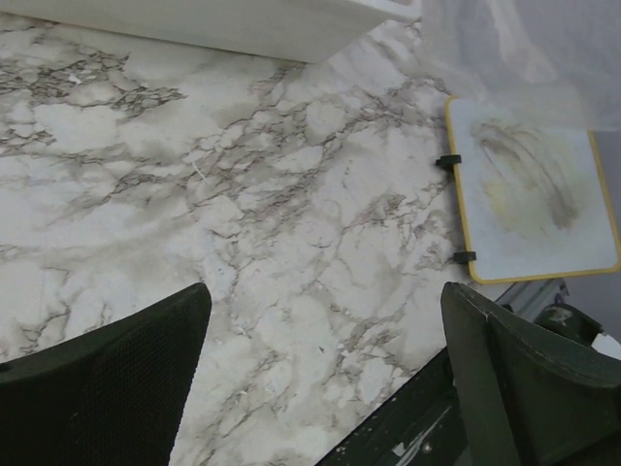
the spot at (75, 183) to the spot at (396, 112) dist (centimetres): 42.8
range to the spot at (176, 372) (centimetres): 12.0
depth of the spot at (75, 183) (centimetres): 34.2
true distance the spot at (176, 372) to the spot at (462, 123) (centimetres): 61.6
